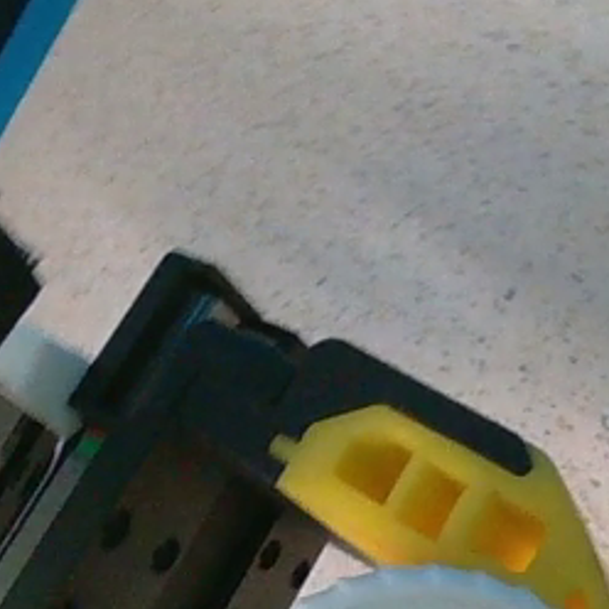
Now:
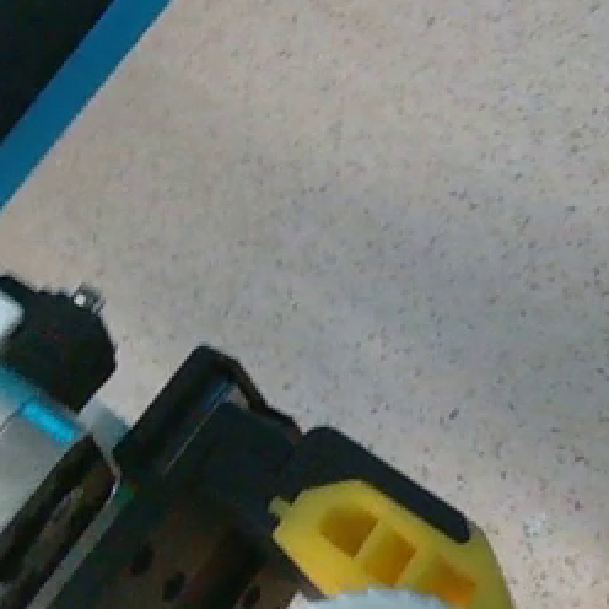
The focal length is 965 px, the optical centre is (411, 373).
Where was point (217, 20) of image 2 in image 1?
out of view
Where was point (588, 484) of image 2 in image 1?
out of view
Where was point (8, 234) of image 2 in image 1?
[14, 151]
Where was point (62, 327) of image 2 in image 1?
moved
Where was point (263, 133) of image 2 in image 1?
out of view
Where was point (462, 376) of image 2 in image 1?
[516, 249]
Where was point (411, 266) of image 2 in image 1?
[446, 127]
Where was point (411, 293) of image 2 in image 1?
[448, 159]
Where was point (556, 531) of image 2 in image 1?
out of view
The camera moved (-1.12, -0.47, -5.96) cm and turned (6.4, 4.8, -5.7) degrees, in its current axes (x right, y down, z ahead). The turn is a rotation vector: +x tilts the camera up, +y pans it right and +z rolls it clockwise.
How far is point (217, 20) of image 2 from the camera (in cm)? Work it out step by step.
Same point in image 1: out of view, so can't triangulate
Estimated depth ≈ 62.3 cm
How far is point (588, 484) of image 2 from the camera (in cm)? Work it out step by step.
Same point in image 1: out of view, so can't triangulate
Estimated depth ≈ 37.8 cm
